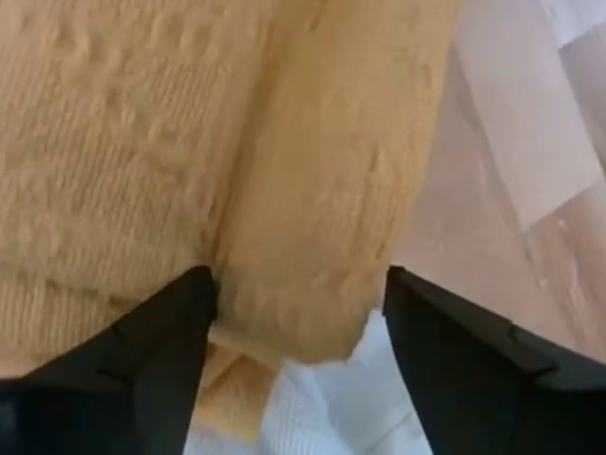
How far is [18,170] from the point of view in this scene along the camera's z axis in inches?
3.94

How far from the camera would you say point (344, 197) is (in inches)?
4.20

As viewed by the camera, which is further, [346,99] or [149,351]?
[346,99]

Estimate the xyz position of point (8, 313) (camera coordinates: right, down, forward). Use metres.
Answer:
(-0.074, 0.022, 0.103)

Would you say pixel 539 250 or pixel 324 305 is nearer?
pixel 324 305

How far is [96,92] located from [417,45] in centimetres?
7.9

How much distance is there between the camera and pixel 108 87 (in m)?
0.10

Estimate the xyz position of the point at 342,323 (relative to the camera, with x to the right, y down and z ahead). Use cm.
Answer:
(0.9, 2.3, 10.8)

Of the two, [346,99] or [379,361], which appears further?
[379,361]

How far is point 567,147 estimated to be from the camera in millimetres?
180

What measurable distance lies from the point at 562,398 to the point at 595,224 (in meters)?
0.16

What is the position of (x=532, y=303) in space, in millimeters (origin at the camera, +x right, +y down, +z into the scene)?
(91, 30, 186)

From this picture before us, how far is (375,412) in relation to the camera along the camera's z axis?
0.16 meters

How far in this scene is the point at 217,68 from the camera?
0.11 metres

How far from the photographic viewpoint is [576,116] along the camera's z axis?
17.9cm

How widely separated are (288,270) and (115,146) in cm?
5.3

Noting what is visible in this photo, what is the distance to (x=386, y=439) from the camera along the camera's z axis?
0.17m

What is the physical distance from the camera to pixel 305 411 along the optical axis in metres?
0.16

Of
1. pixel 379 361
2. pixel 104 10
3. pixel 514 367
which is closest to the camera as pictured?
pixel 514 367

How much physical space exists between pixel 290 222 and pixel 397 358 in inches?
1.55

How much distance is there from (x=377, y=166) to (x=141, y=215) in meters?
0.06

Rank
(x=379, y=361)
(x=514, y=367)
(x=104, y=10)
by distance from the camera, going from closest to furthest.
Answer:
(x=514, y=367), (x=104, y=10), (x=379, y=361)

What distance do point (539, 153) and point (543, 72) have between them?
30 millimetres
